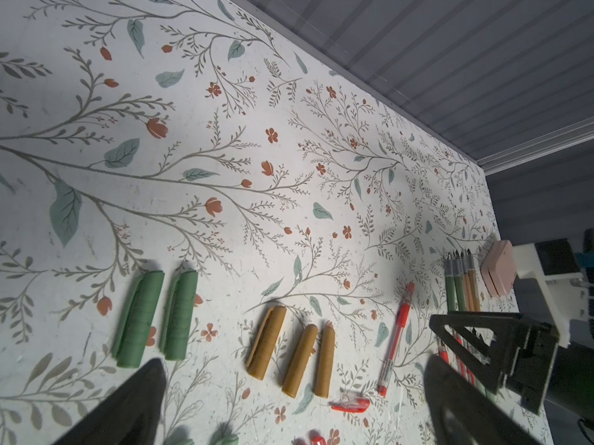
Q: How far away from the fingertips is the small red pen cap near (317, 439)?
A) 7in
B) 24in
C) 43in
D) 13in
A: A
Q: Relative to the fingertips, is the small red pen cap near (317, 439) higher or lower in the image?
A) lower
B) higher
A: A
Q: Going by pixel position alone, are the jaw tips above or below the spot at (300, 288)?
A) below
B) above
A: A
